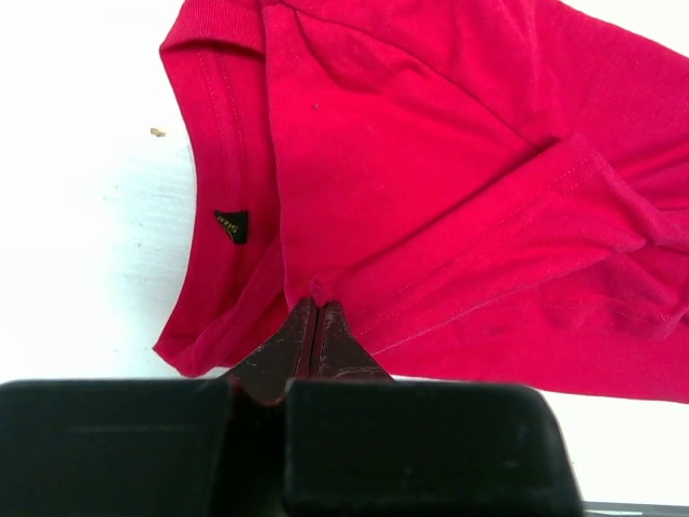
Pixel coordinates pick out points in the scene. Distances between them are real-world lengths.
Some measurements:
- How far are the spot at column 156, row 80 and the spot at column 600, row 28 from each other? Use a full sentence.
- The straight-line distance between the spot at column 156, row 80 and the spot at column 600, row 28 is 8.0 in.
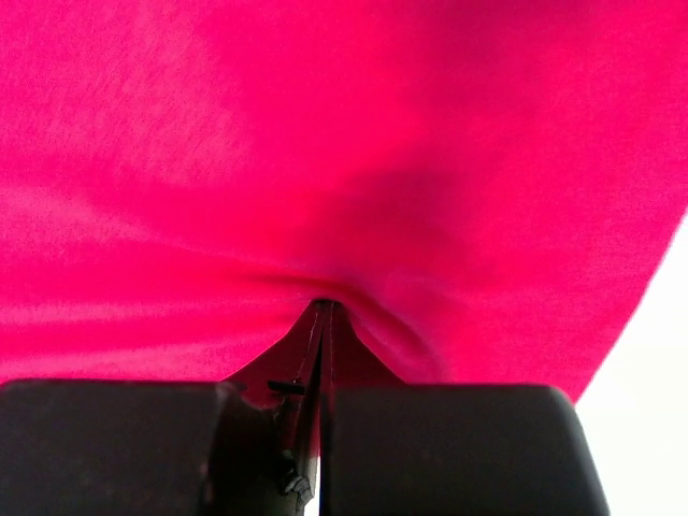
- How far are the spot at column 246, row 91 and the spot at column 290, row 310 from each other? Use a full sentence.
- The straight-line distance between the spot at column 246, row 91 and the spot at column 290, row 310 is 3.0 in.
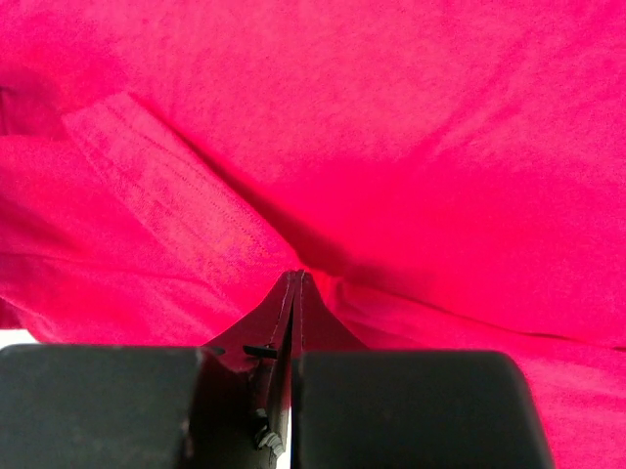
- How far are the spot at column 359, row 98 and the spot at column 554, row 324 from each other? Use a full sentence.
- The straight-line distance between the spot at column 359, row 98 and the spot at column 554, row 324 is 5.8 in.
